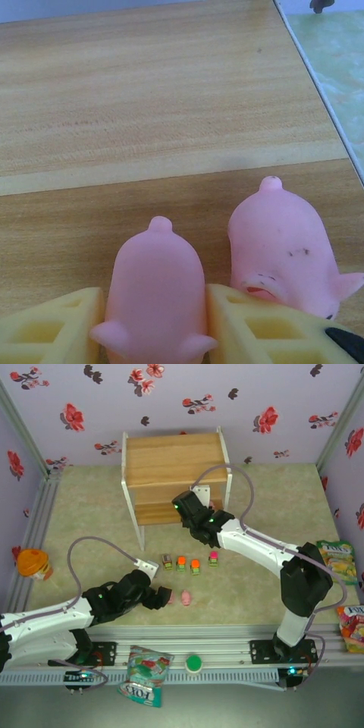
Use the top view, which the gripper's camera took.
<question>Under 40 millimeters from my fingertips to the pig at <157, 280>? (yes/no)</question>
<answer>Yes.</answer>
